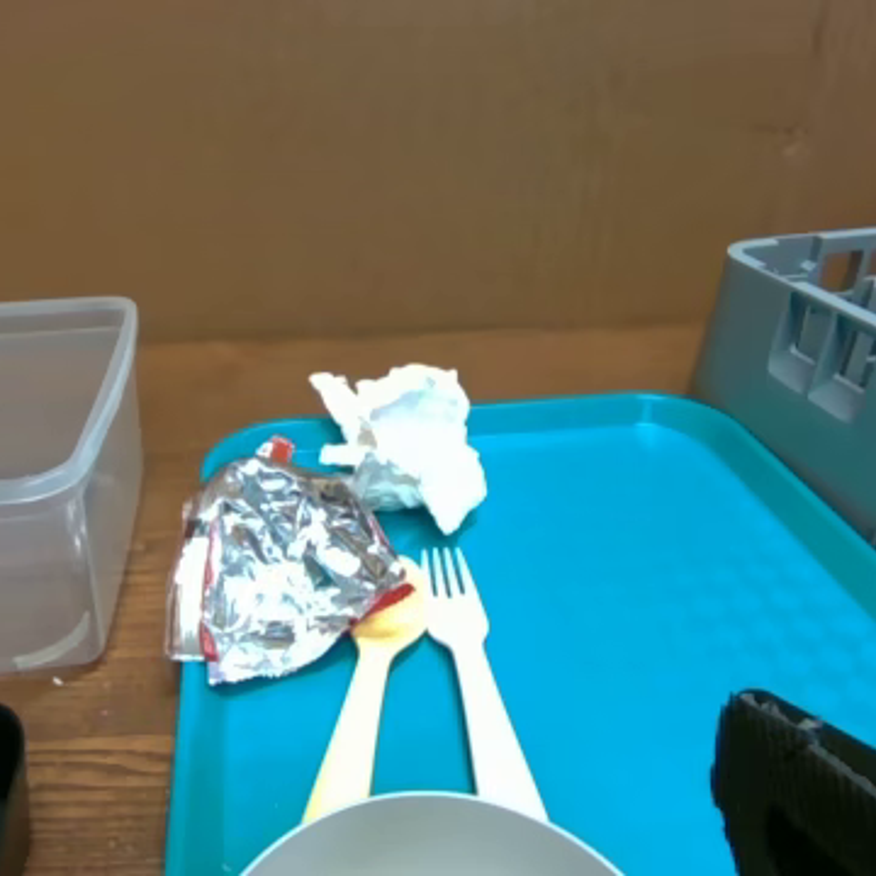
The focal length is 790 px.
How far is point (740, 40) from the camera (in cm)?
52.1
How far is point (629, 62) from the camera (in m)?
0.526
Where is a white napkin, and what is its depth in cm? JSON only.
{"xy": [414, 463], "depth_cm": 37.2}
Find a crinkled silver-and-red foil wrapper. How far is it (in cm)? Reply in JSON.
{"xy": [288, 568], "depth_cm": 31.5}
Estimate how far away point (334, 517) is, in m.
0.322
